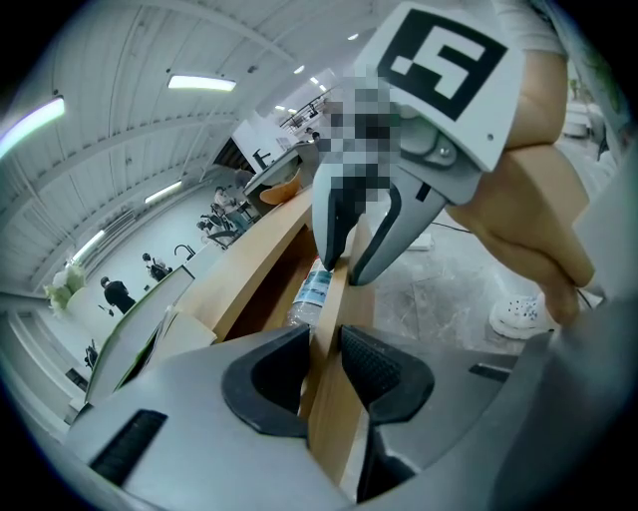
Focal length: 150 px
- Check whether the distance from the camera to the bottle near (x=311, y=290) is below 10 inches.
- Yes.
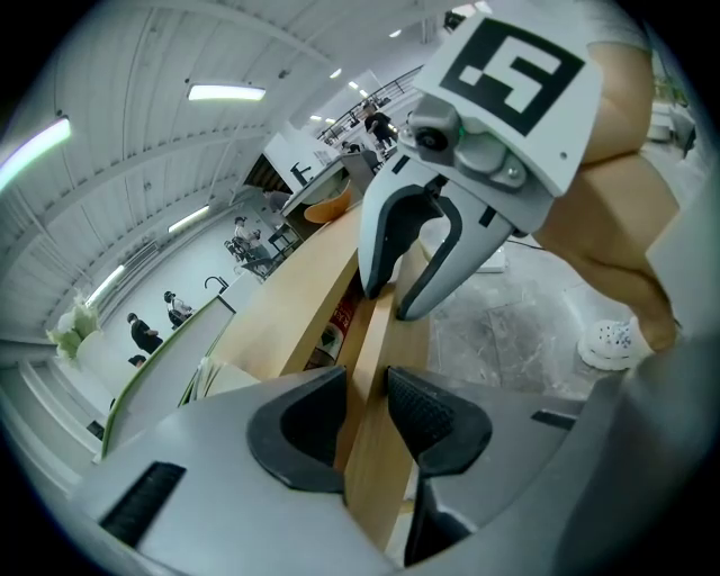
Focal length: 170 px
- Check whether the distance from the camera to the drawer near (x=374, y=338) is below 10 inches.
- Yes.
